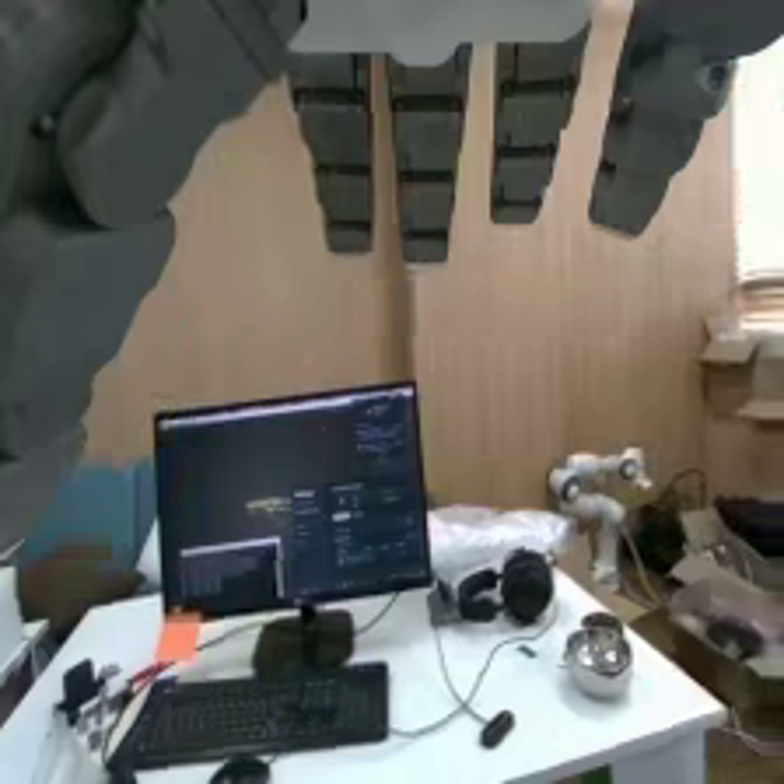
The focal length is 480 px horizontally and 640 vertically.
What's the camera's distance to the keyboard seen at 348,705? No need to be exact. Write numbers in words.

Eighty-one centimetres

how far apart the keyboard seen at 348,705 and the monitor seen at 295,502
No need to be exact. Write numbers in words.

Thirty-one centimetres

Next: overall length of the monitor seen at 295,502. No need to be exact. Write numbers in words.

Fifty-three centimetres

